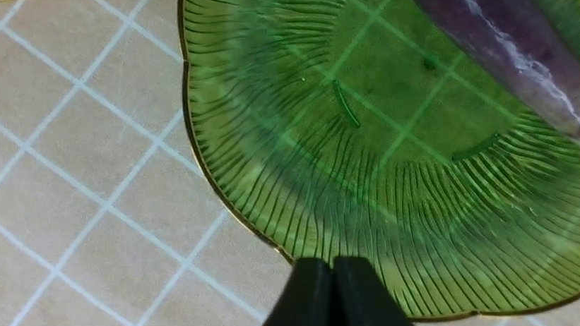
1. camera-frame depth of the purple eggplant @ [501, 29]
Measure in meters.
Approximately 0.287 m.
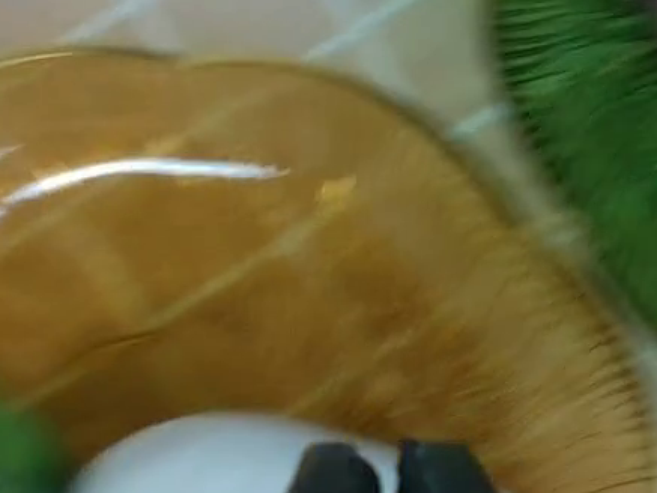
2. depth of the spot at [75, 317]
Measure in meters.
Approximately 0.359 m.
